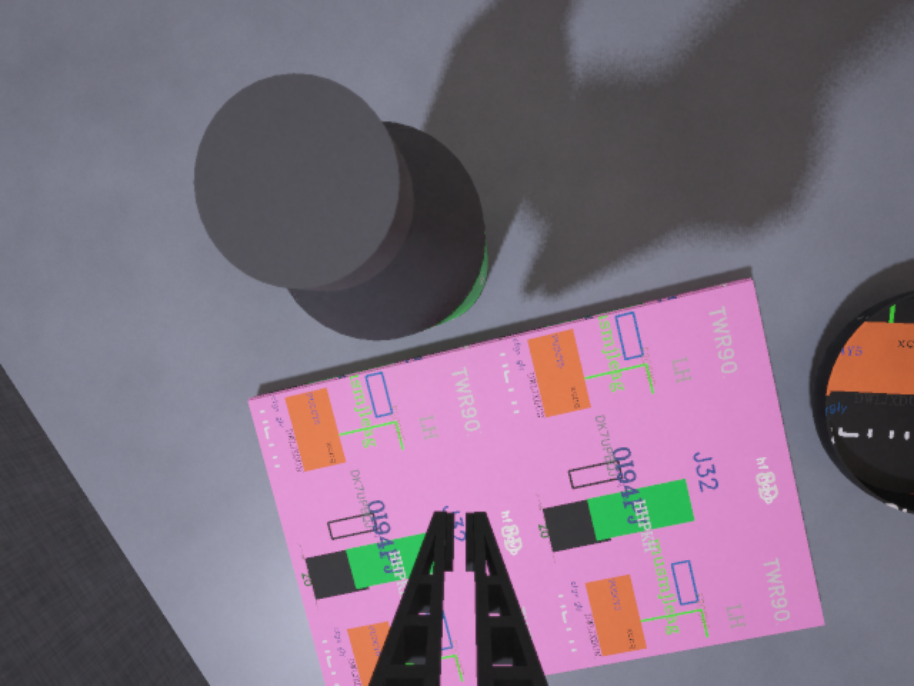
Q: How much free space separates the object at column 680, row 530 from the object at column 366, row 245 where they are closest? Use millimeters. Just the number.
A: 13
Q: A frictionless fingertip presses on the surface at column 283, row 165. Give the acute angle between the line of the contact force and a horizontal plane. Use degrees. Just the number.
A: 90
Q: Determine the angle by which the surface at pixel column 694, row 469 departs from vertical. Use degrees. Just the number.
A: 90
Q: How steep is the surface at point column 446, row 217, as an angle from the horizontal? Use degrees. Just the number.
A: 68
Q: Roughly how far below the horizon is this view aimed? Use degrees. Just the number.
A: 84
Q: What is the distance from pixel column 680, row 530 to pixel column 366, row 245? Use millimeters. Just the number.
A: 216
